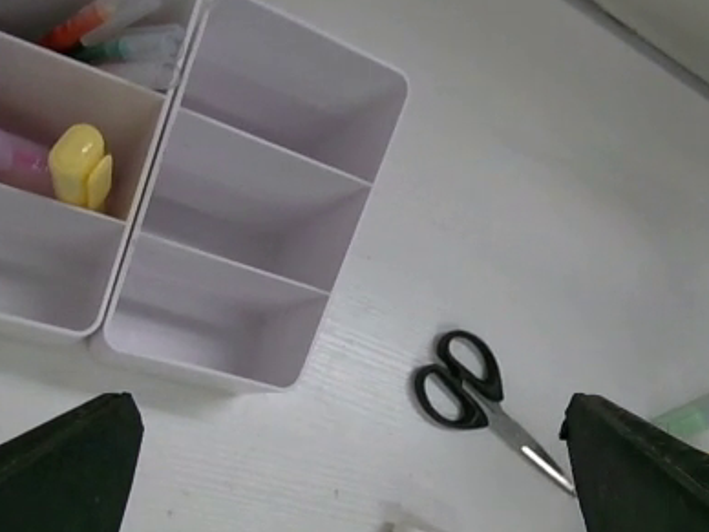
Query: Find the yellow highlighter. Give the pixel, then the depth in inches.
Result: 79,163, 11 in
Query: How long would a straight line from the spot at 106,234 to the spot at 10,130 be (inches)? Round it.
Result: approx. 3 in
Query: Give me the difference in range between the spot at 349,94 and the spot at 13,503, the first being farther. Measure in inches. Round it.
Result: approx. 10 in
